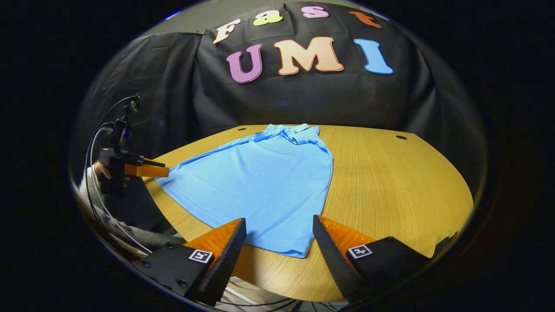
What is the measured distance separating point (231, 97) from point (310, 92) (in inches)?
20.66

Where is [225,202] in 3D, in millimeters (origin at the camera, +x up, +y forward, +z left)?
(-78, 204, 85)

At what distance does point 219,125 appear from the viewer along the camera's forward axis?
3.139ft

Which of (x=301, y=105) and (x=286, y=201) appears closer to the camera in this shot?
(x=286, y=201)

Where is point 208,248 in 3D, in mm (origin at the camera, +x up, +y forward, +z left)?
(-76, 74, 53)

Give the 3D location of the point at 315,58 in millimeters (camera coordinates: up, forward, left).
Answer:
(632, 544, -206)

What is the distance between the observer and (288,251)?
11.7cm

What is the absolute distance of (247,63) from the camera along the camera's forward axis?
660mm

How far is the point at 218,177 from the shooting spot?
27.8 cm

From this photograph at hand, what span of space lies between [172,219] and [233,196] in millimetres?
123

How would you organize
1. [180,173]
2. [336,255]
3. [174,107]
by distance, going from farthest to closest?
[174,107], [180,173], [336,255]

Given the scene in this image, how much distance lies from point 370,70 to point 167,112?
1230mm

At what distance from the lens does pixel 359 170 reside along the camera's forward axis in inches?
9.70

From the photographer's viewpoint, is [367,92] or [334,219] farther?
[367,92]

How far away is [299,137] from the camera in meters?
0.439

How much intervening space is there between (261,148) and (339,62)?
2.228 ft

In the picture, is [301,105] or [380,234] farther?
[301,105]

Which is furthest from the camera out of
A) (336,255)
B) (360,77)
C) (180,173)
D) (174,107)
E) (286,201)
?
(174,107)

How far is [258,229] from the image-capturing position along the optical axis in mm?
151

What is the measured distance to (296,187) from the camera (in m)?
0.225

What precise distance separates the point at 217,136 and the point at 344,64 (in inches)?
32.40

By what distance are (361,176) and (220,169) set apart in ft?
1.017

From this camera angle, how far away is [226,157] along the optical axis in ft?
1.259
